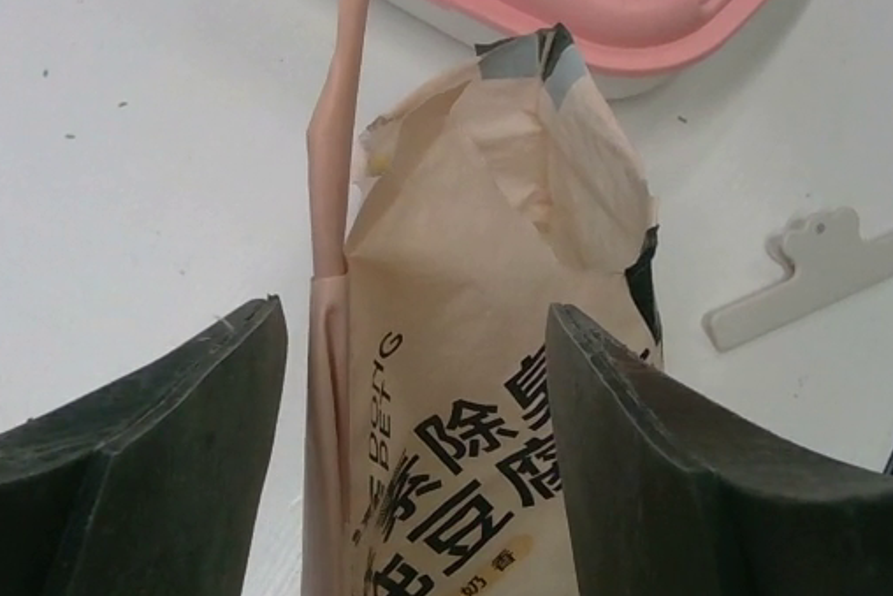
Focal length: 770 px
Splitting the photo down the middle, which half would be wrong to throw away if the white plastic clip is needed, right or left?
right

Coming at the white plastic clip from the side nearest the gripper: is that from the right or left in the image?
left

